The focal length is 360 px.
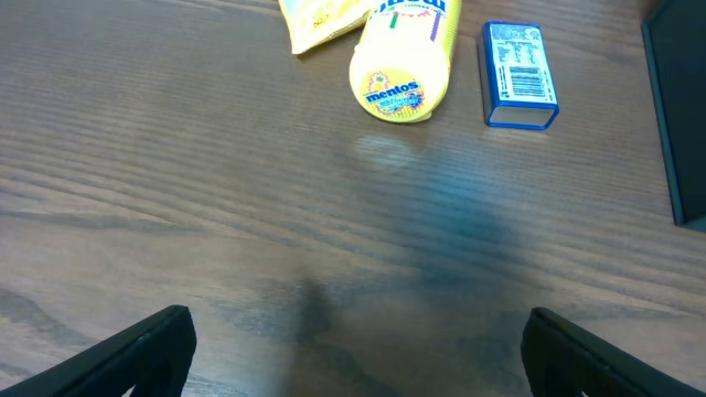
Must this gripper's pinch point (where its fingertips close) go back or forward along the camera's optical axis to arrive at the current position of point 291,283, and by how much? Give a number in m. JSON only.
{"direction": "forward", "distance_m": 0.085}

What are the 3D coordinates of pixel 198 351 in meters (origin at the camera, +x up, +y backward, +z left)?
(-0.071, -0.165, 0.073)

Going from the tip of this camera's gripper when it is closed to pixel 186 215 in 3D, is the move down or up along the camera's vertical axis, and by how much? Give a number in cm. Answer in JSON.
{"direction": "up", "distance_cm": 2.5}

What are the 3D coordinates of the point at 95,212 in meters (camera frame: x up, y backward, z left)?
(-0.007, -0.198, 0.146)

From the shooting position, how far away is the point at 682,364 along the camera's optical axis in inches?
6.45

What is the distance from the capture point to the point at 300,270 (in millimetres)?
184

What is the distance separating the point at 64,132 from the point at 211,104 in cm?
9.2

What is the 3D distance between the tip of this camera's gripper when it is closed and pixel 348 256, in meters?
0.092

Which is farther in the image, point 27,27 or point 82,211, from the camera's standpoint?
point 27,27

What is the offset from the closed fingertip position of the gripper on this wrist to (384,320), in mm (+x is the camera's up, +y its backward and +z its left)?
(-25, -77, -15)

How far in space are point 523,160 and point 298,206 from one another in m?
0.138

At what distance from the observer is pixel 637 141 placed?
224 millimetres

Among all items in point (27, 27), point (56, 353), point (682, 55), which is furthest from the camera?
point (27, 27)

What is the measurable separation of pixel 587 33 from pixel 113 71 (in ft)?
1.156

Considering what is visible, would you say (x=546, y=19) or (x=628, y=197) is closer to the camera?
(x=628, y=197)

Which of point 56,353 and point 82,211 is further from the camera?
point 82,211

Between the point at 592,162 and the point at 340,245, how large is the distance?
0.162 m

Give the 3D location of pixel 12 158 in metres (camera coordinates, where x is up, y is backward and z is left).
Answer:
(0.025, -0.215, 0.208)

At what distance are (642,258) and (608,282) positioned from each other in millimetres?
26

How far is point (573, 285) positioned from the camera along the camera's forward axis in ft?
0.594

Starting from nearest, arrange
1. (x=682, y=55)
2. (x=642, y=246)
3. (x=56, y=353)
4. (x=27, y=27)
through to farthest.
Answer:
(x=56, y=353)
(x=642, y=246)
(x=682, y=55)
(x=27, y=27)

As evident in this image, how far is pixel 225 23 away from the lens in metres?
0.274

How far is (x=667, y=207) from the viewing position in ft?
0.663

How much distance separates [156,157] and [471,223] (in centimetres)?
19.0

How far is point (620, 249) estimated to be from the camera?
190 mm

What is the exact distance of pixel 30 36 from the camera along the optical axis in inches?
10.47

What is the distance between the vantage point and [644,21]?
279 mm
